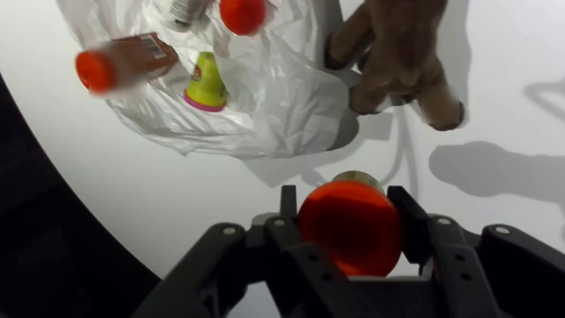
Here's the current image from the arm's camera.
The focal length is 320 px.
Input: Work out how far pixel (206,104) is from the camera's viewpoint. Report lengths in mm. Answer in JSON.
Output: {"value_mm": 367}
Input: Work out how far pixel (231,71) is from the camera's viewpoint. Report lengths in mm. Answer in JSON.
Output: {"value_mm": 344}
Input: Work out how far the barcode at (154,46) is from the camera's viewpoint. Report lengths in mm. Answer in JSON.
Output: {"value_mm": 379}
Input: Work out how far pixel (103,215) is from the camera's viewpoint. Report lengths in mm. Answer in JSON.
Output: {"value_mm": 706}
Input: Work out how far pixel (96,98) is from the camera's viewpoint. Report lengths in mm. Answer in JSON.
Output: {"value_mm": 523}
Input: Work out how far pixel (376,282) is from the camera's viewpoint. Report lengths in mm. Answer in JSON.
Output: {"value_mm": 95}
